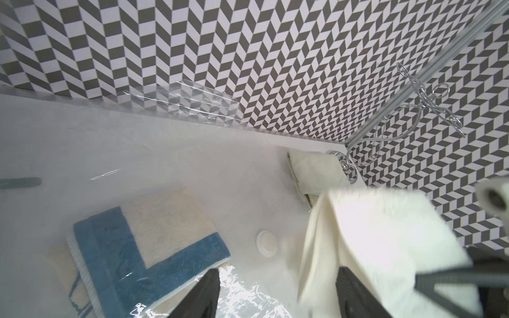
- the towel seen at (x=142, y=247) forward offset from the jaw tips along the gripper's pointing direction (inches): 5.6
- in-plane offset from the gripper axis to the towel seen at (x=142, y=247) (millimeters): left: 198, down: 162
